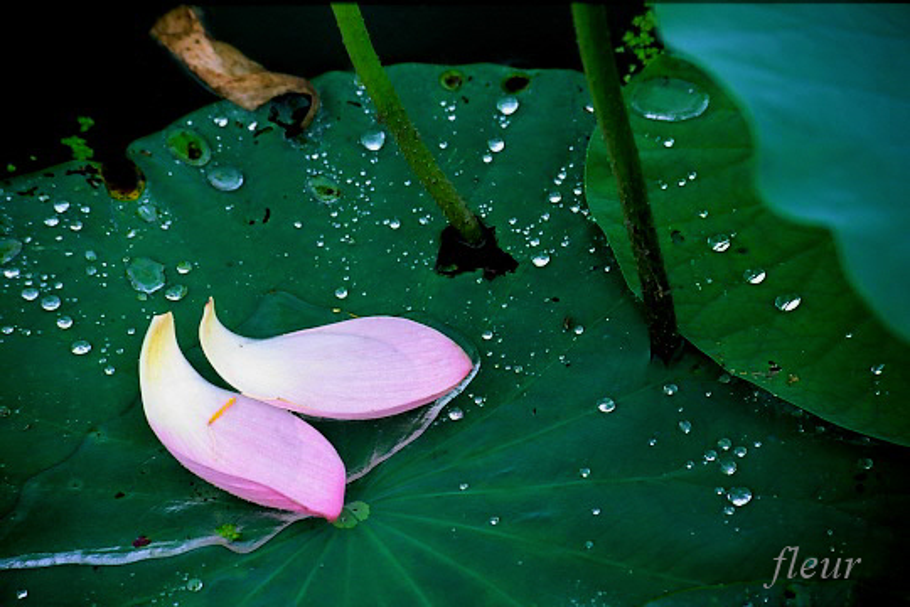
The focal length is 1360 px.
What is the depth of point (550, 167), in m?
0.531
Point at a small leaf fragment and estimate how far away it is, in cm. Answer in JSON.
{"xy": [226, 64], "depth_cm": 59.8}
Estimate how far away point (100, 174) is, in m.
0.532
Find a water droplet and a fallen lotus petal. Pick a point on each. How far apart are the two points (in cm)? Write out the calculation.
Water droplet: at (669, 100), depth ≈ 50.3 cm
Fallen lotus petal: at (337, 366), depth ≈ 46.3 cm
Difference across the image ≈ 15.4 cm
Depth difference = 50.3 - 46.3 = 4.0 cm
Straight-line distance = √(difference across the image² + depth difference²) = √(15.4² + 4.0²) = 15.9 cm
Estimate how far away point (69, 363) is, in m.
0.492
